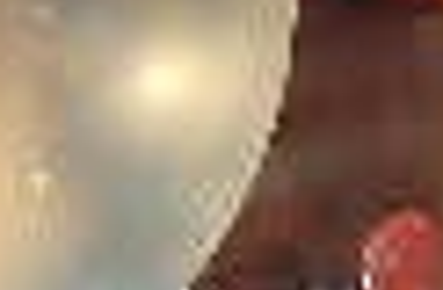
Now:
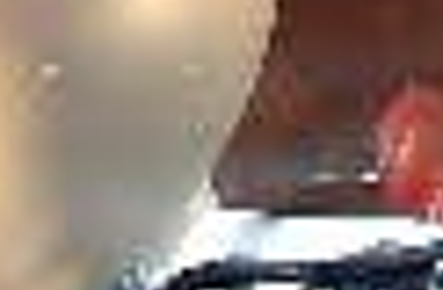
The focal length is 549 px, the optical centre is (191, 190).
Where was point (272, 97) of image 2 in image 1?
[263, 206]
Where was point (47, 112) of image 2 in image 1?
[37, 218]
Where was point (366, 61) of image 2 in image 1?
[361, 176]
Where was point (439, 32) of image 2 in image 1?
[433, 155]
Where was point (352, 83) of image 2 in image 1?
[344, 196]
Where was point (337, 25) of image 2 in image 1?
[336, 138]
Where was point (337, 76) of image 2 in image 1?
[331, 186]
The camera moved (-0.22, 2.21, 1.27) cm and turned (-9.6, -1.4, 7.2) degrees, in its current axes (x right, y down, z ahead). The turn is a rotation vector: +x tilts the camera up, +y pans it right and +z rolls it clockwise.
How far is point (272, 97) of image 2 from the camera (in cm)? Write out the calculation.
Same point in image 1: (263, 206)
Lens distortion: small
Without the rotation = (263, 206) rotated by (9.6, 1.4, -7.2) degrees = (273, 103)
Disparity in y = 103 - 97 = 6 px, too small to triangulate
Depth by eye ~ 169.1 cm
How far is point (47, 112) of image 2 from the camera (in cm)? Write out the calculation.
Same point in image 1: (37, 218)
Lens distortion: small
Without the rotation = (37, 218) rotated by (9.6, 1.4, -7.2) degrees = (50, 144)
Disparity in y = 144 - 112 = 32 px
Pixels from centre = 144 - 190 = -46 px
Depth = (focal length * move down - pixels from centre * move ahead) / disparity = (549 * 2.21 - (-46) * 1.27) / 32 = (1213.29 - (-58.42)) / 32 = 1271.71 / 32 = 39.7 cm
